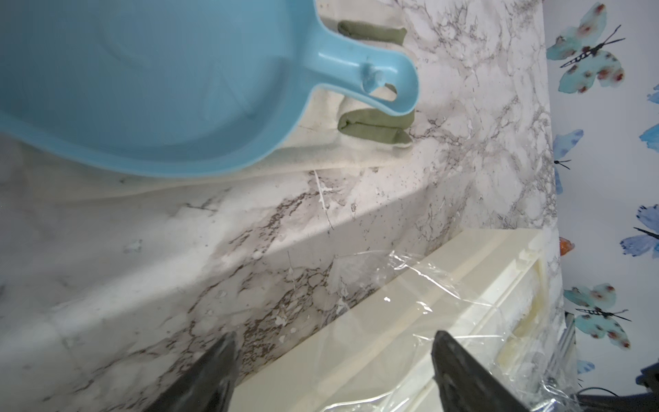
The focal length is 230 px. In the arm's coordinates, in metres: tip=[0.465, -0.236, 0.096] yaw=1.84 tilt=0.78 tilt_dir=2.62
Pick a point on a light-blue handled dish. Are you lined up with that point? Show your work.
Light-blue handled dish: at (143, 89)
Where the gripper would land if it went straight down: (269, 294)
Offset right in the picture: about -0.068 m
Offset up in the picture: about 0.106 m
Picture right, in the arm's axes = (cos(yaw), sin(yaw)) = (cos(1.84), sin(1.84)) = (-0.266, 0.964)
Picture up, in the arm's axes = (-sin(yaw), cos(yaw)) = (-0.964, -0.266)
Move = offset right * picture right + offset up * picture up = -0.068 * (-0.266, 0.964) + 0.106 * (-0.964, -0.266) = (-0.084, -0.094) m
Goal = tip + move = (0.465, -0.236) + (-0.084, -0.094) = (0.381, -0.330) m
Distance to move = sqrt((-0.084)^2 + (-0.094)^2) = 0.126 m
Lined up (within 0.02 m)? 0.126 >= 0.02, so no
